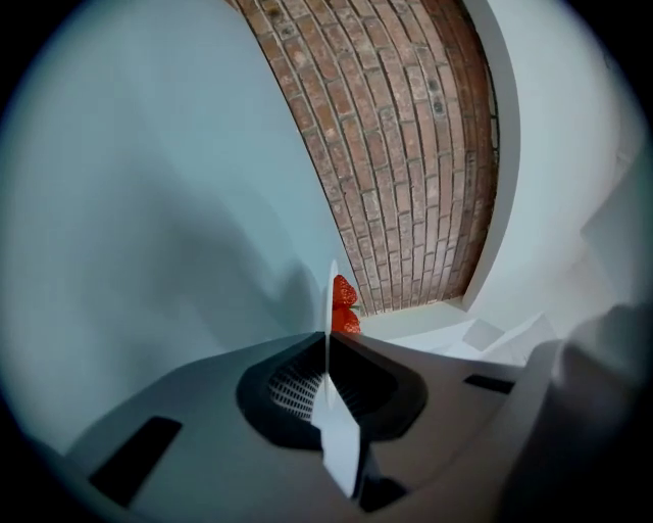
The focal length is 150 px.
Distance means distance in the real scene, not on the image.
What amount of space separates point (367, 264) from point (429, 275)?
365 mm

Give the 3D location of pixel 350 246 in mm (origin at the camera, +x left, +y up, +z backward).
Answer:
(-99, 55, -640)

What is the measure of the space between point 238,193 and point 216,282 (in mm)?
86

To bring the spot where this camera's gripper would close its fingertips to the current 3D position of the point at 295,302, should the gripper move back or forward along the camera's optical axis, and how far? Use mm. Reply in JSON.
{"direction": "forward", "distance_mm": 75}

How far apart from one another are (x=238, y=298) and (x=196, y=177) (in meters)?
0.098

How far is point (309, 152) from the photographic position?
0.414 m

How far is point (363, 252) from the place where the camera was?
0.660 meters

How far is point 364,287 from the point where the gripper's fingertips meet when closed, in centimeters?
73.7

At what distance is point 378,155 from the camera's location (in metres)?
0.409

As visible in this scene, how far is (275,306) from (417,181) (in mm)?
565

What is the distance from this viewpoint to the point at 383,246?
2.078 feet

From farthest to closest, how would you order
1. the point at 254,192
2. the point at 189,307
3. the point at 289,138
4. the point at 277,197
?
the point at 289,138, the point at 277,197, the point at 254,192, the point at 189,307

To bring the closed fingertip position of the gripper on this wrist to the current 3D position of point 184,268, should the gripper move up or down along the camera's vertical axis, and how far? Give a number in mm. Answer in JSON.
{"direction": "up", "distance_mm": 48}

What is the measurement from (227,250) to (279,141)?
0.246 m

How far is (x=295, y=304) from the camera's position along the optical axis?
183mm

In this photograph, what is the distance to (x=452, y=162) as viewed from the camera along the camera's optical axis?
0.386m

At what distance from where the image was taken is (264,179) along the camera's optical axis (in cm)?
17.5

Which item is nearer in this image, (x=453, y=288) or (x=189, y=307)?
(x=189, y=307)

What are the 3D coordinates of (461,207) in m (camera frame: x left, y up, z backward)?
(-0.540, 0.208, -0.484)

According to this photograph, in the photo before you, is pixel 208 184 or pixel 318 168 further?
pixel 318 168

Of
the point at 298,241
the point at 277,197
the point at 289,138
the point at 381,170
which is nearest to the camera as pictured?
the point at 277,197

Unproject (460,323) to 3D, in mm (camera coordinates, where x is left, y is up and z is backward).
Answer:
(-834, -397, -742)

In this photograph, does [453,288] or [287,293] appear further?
[453,288]

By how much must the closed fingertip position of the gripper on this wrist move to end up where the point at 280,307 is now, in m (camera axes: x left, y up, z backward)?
(0.057, 0.003, -0.044)

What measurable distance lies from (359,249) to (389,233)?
0.461 feet

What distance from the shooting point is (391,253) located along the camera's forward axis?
2.151ft

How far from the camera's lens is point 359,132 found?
369 millimetres
